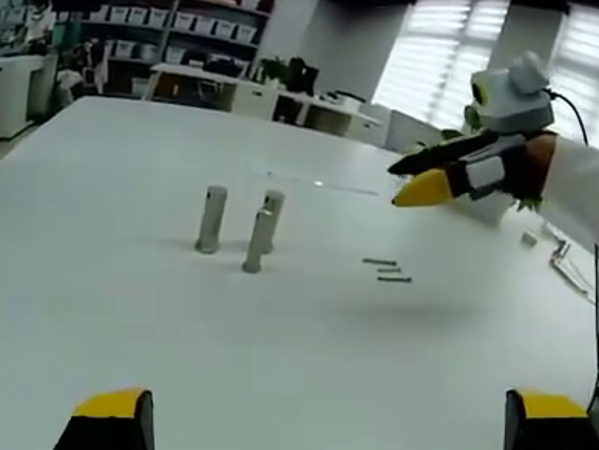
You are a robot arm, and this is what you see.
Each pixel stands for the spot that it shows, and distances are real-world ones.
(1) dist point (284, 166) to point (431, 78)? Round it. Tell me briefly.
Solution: Straight line: 341 cm.
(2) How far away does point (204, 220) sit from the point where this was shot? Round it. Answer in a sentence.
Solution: I'd say 31 cm.
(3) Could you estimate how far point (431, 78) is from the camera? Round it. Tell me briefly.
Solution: 328 cm.
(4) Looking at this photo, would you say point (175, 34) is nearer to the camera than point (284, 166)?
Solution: No
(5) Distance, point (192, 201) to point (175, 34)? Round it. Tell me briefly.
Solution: About 500 cm apart.
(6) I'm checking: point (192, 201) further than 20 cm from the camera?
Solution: Yes
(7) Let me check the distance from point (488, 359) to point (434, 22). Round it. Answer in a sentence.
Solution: It comes to 424 cm.
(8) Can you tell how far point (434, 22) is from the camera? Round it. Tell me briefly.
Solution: Depth: 324 cm.
